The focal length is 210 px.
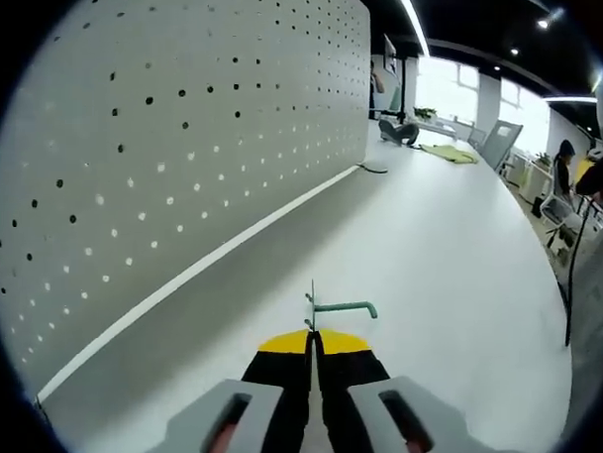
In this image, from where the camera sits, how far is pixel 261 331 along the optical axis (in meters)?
0.131

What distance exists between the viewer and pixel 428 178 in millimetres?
380

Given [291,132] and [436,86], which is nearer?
[291,132]

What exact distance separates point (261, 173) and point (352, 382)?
0.198 m

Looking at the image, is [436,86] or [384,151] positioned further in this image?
[436,86]

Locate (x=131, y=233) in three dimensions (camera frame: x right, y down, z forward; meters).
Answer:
(-0.125, 0.004, 0.115)

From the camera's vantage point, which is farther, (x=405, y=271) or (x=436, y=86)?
(x=436, y=86)

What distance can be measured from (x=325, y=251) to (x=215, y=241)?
0.107 m

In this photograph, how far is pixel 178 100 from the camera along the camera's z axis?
0.365 ft

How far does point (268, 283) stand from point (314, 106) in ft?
0.709

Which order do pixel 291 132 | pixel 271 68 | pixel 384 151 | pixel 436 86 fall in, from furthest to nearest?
pixel 436 86 → pixel 384 151 → pixel 291 132 → pixel 271 68

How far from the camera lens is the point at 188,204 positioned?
0.502 ft

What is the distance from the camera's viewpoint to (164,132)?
11.4cm

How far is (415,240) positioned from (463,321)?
111 mm

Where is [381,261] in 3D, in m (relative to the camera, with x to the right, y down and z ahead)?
(0.076, 0.033, 0.186)

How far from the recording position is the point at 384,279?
167mm

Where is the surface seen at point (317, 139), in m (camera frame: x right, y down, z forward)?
(0.021, -0.118, 0.267)

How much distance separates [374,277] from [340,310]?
4.7 cm

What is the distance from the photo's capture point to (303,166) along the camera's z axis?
0.860 feet

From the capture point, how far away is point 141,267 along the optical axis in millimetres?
128

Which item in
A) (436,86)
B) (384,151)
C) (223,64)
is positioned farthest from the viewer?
(436,86)

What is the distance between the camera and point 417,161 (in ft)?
1.632

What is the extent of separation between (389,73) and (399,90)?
0.196 m
